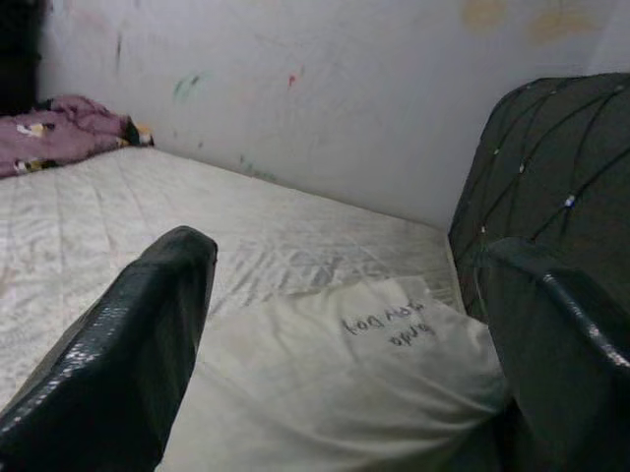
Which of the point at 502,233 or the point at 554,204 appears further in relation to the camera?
the point at 502,233

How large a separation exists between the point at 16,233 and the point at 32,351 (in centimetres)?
40.2

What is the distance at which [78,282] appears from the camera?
2.448 feet

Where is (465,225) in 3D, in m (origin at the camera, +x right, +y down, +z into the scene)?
(0.445, -0.011, 1.201)

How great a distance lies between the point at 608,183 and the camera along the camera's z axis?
0.51 meters

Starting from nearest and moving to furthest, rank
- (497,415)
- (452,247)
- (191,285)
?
1. (191,285)
2. (497,415)
3. (452,247)

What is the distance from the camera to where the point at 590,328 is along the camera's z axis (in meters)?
0.06

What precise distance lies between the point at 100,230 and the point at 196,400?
0.70m

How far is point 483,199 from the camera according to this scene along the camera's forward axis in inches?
41.99

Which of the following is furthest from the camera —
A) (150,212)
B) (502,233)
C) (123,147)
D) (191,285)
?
(123,147)

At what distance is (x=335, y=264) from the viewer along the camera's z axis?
1038 mm

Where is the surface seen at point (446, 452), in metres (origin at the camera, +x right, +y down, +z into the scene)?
(0.150, 0.259, 0.462)

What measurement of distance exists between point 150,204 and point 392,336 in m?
0.87

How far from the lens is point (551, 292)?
2.84 inches

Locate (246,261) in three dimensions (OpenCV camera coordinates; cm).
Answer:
(-16.7, 7.6, 95.7)

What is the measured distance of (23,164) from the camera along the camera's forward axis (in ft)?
3.81

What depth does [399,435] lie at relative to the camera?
42.3cm

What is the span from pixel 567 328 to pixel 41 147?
1.56m

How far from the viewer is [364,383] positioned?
0.44 m

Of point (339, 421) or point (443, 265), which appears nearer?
point (339, 421)

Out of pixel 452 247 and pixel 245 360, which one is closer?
pixel 245 360

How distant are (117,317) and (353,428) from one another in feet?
1.29

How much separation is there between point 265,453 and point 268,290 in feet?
1.69
